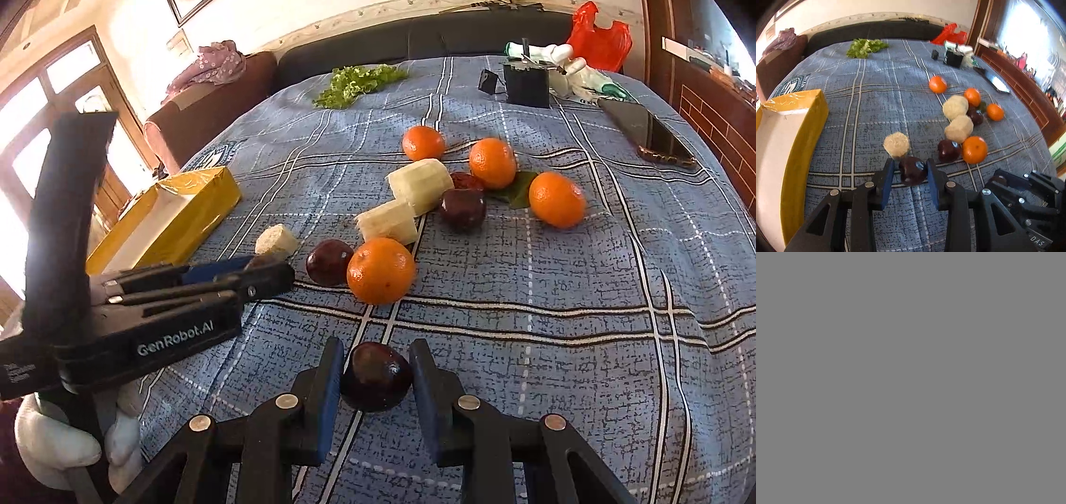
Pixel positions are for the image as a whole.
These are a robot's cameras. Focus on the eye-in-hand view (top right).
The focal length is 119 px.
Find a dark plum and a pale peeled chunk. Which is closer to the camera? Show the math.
Dark plum: at (913, 171), depth ≈ 10.6 cm
Pale peeled chunk: at (896, 144), depth ≈ 12.6 cm
Comparison: 10.6 < 12.6
Closer to the camera: dark plum
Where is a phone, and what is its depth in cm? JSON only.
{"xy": [997, 82], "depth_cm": 30.4}
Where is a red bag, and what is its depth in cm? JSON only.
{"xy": [949, 37], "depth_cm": 79.8}
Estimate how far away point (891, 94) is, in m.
0.196
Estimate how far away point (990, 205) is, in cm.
5.0
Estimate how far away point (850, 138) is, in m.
0.139
